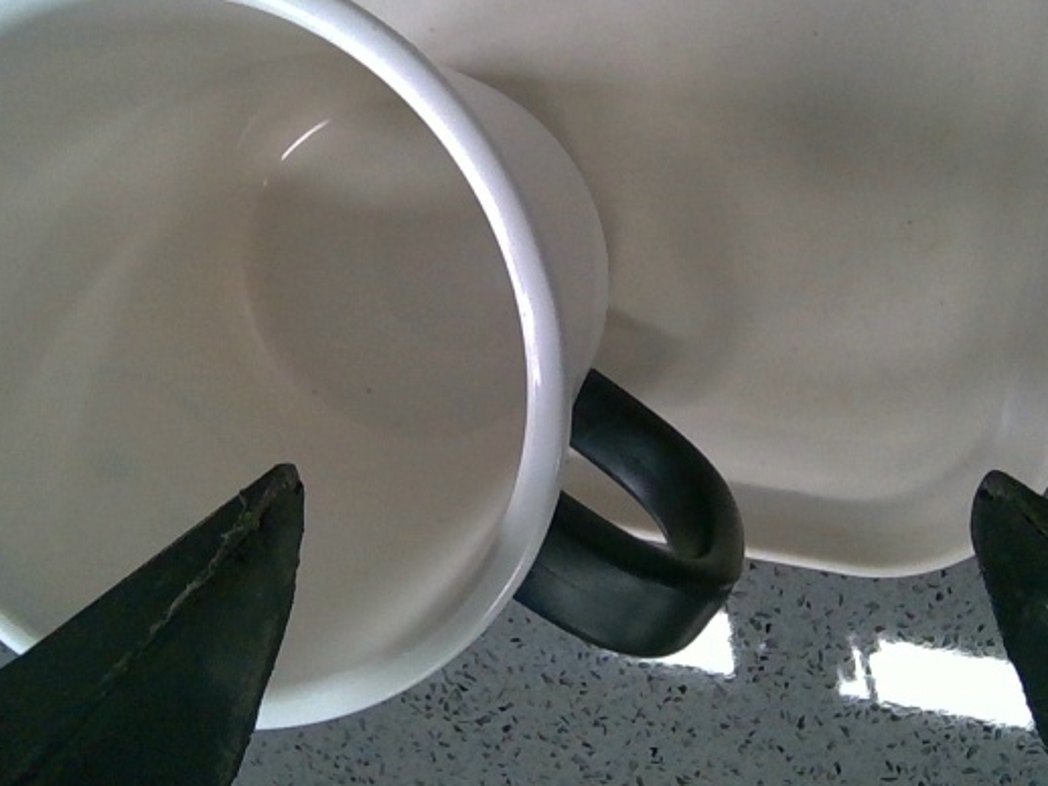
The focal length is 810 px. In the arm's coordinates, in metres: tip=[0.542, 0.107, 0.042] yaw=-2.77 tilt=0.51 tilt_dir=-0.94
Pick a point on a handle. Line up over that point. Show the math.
Handle: pixel (637, 596)
Where the gripper would land: (651, 428)
Error right in the image ≈ 0.000 m
Error up in the image ≈ -0.015 m
Image right, in the arm's axes = (cos(yaw), sin(yaw)) = (cos(-2.77), sin(-2.77)) = (-0.932, -0.363)
Image up, in the arm's axes = (-sin(yaw), cos(yaw)) = (0.363, -0.932)
Move = error right × image right + error up × image up = 0.000 × (-0.932, -0.363) + (-0.015) × (0.363, -0.932) = (-0.005, 0.014) m
New position = tip + move = (0.542, 0.107) + (-0.005, 0.014) = (0.537, 0.121) m
Length of the move = √((-0.005)² + 0.014²) = 0.015 m
Lined up to begin with (within 0.02 m)? 0.015 < 0.02, so yes
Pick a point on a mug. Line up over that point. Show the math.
Mug: pixel (236, 240)
Where the gripper would land: (651, 428)
Error right in the image ≈ -0.093 m
Error up in the image ≈ 0.035 m
Image right, in the arm's axes = (cos(yaw), sin(yaw)) = (cos(-2.77), sin(-2.77)) = (-0.932, -0.363)
Image up, in the arm's axes = (-sin(yaw), cos(yaw)) = (0.363, -0.932)
Move = error right × image right + error up × image up = -0.093 × (-0.932, -0.363) + 0.035 × (0.363, -0.932) = (0.099, 0.001) m
New position = tip + move = (0.542, 0.107) + (0.099, 0.001) = (0.641, 0.108) m
Length of the move = √(0.099² + 0.001²) = 0.099 m
Lined up to begin with (within 0.02 m)? 0.099 ≥ 0.02, so no
